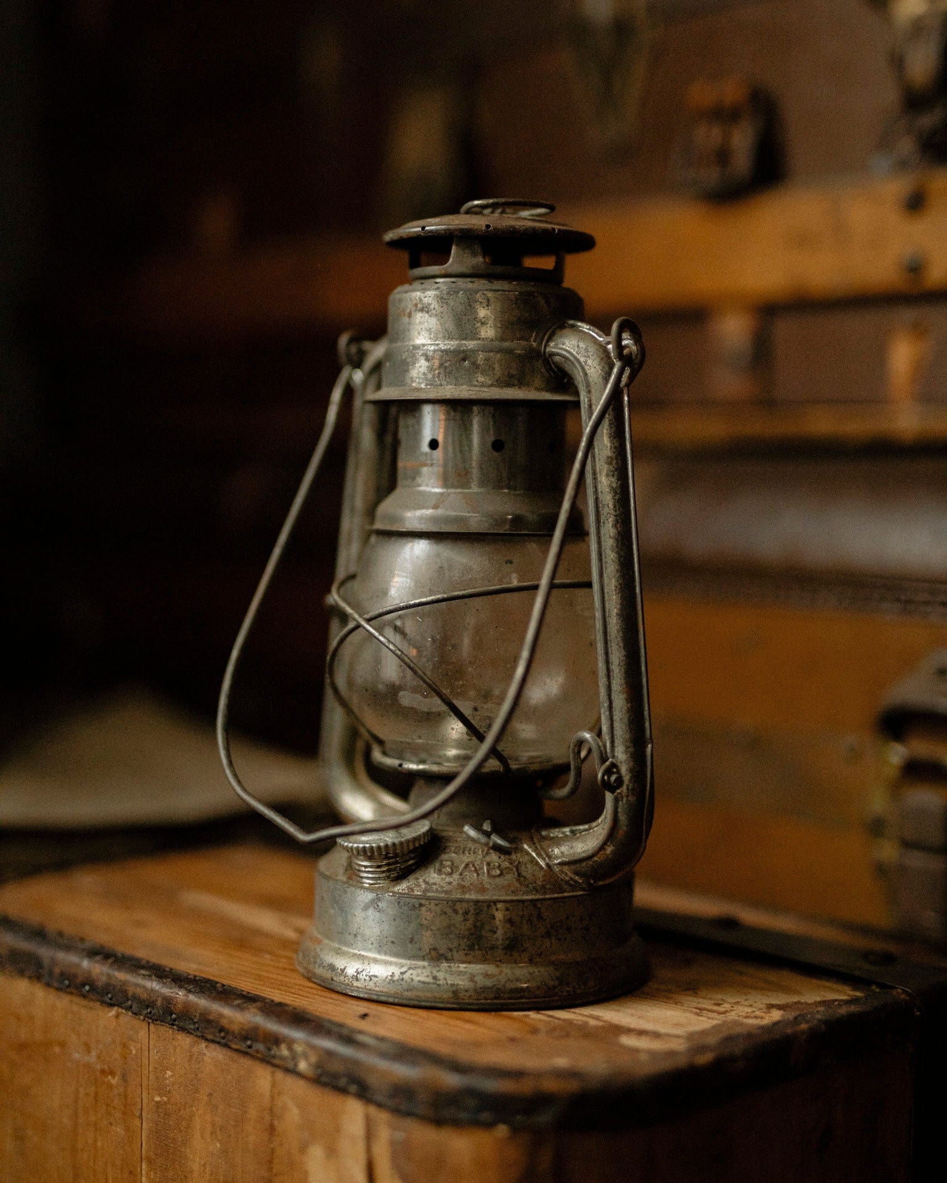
The kerosene lantern seen at (478,638): how wide? Answer: roughly 5.1 in
Identify the larger of the lantern side handle seen at (614,618) and the lantern top cap seen at (499,226). Answer: The lantern side handle is bigger in reality.
How long is the lantern vent cap seen at (489,240) from one end to the other? Answer: Around 2.6 in, longest side.
Let me know the length of the kerosene lantern seen at (478,638). Answer: Roughly 10.2 in at its longest.
Where along the depth axis is the lantern vent cap seen at (489,240), counting from the camera? Answer: Estimated at 27.6 in.
